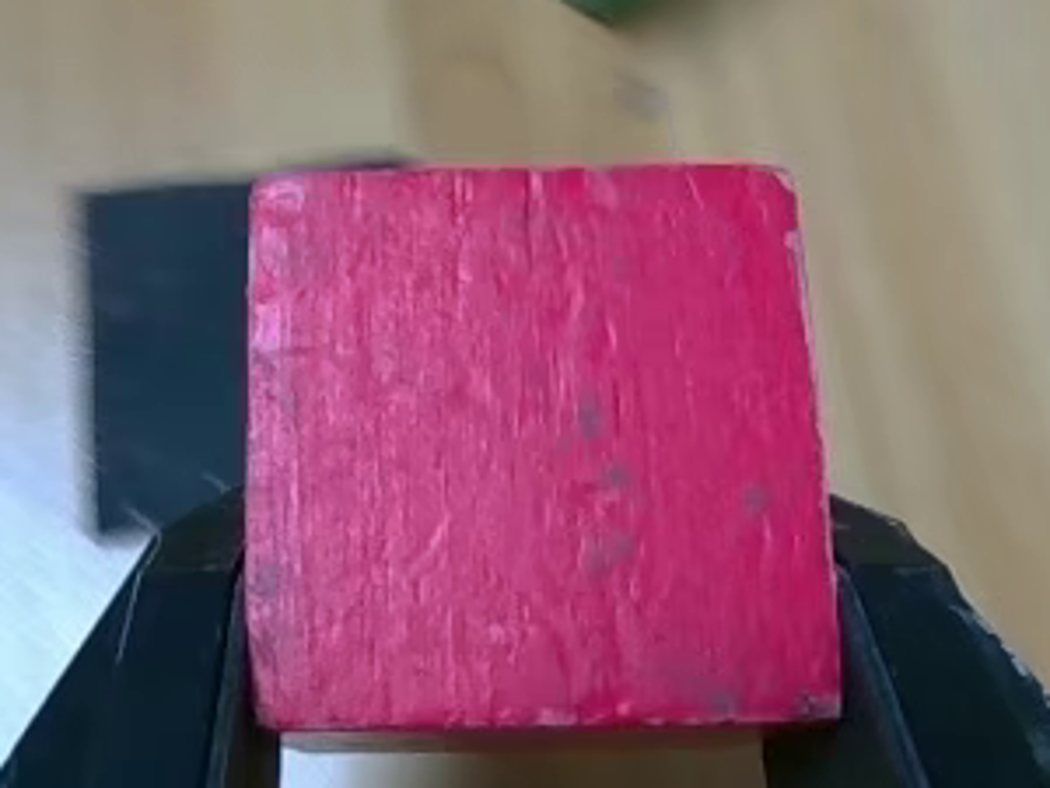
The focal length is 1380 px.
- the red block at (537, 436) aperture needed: 41 mm
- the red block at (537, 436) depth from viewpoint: 96 mm
